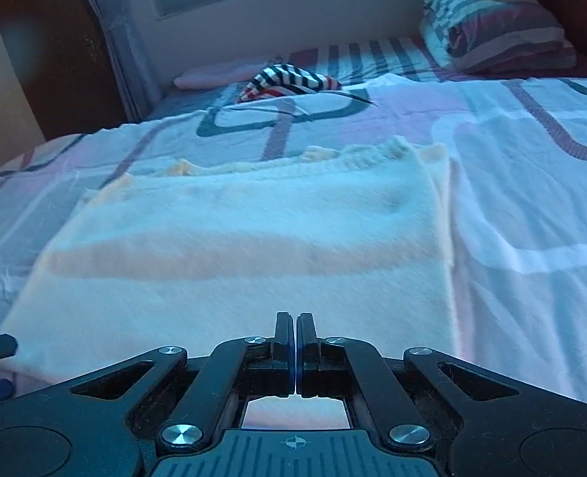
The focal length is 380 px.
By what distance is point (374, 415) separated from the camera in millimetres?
62

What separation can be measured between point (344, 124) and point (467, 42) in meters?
1.057

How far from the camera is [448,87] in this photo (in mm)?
481

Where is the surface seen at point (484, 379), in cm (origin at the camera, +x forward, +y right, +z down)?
(7.2, 4.1, 3.0)

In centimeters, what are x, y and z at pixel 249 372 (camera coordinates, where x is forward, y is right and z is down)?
(9.0, -1.1, 3.3)

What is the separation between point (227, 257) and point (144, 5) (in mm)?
2121

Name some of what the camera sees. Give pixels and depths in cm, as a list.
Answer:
- dark wardrobe (37, 6): 171.1 cm
- striped cloth (291, 81): 97.8 cm
- cream knitted garment (245, 244): 31.0 cm
- bed sheet (556, 208): 26.9 cm

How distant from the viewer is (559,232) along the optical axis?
25.0 cm

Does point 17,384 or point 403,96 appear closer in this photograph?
point 17,384

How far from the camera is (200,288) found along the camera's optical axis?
28.5 centimetres

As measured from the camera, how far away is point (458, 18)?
3.860 feet

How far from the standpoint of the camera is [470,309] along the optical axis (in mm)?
221

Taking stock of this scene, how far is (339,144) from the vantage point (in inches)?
16.64

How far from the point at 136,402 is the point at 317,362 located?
0.157 feet

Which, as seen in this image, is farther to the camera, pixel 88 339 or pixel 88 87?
pixel 88 87

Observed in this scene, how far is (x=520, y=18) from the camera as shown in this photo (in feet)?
3.367

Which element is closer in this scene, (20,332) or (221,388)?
(221,388)

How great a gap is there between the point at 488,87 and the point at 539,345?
0.410 m
